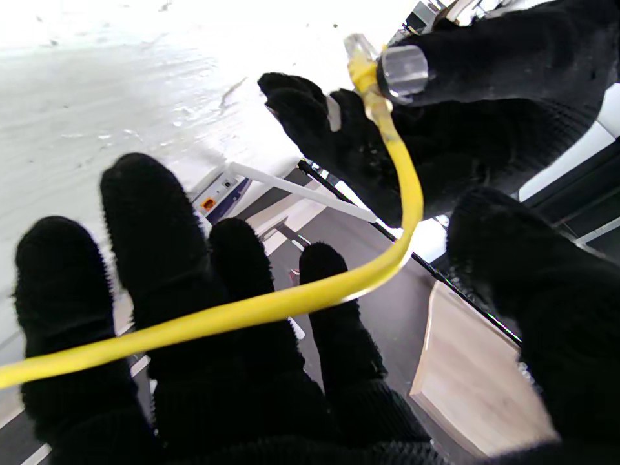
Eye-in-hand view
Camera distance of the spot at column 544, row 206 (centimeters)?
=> 434.9 cm.
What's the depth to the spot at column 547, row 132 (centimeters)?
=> 14.0 cm.
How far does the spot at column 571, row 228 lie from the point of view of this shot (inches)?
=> 161.0 in.
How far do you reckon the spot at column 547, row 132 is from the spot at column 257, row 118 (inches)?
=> 12.9 in.
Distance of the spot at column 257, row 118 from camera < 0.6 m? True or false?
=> True.
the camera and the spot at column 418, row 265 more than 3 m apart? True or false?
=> False.
